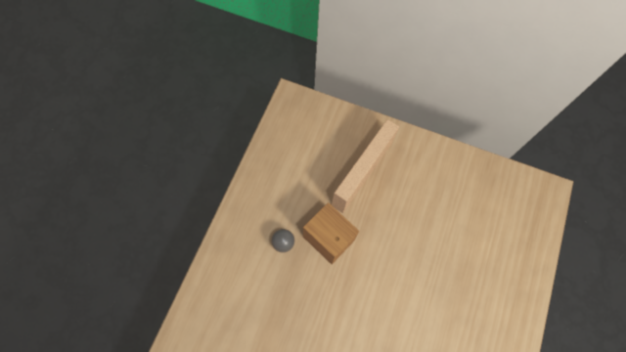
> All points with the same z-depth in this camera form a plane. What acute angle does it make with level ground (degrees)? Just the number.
21
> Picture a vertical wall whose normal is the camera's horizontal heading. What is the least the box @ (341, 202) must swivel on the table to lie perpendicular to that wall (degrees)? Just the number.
30
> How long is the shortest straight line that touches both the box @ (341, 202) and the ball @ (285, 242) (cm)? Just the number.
9
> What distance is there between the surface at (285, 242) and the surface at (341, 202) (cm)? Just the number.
11
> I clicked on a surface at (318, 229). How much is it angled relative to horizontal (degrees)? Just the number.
0
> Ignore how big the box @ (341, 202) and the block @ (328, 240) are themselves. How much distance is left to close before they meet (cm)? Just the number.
2
